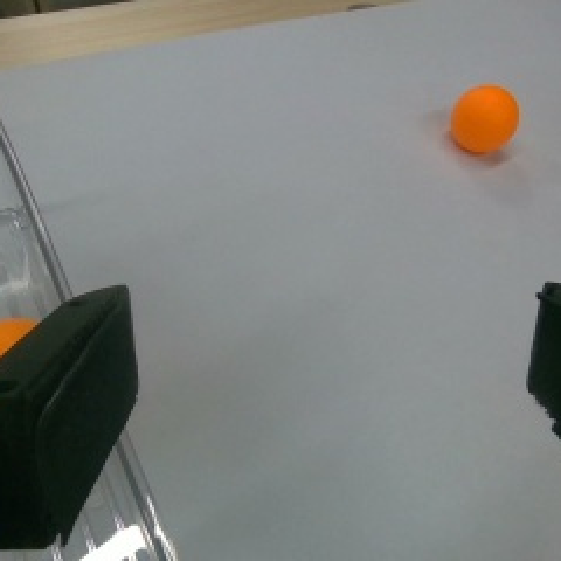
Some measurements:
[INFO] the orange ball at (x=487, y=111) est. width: 4 cm.
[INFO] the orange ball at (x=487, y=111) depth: 30 cm.
